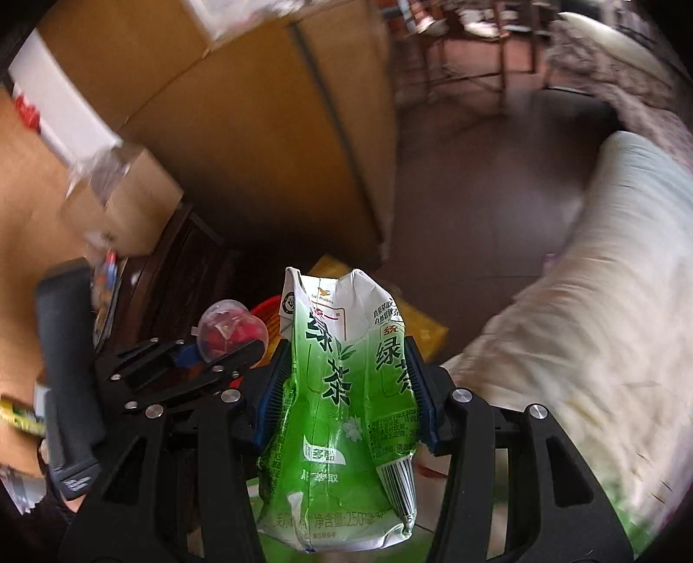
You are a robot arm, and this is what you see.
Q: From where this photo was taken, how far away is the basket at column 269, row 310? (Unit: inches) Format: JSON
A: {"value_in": 17.9}
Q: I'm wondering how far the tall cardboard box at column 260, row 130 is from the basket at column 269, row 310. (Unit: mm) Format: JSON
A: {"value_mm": 334}
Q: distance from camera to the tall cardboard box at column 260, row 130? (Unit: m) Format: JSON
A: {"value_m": 0.427}
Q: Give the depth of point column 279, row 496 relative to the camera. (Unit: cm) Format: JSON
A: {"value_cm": 6.3}
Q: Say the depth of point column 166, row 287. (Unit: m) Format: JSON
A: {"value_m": 0.505}
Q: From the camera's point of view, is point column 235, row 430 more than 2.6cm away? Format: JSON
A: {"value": true}
